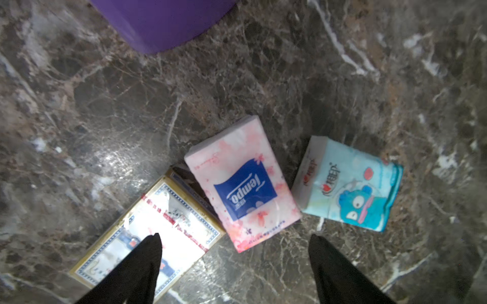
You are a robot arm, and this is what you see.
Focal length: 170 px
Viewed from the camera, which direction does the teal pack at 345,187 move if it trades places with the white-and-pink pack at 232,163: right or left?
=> left
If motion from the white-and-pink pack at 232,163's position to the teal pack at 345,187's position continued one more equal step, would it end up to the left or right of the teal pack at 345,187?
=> right
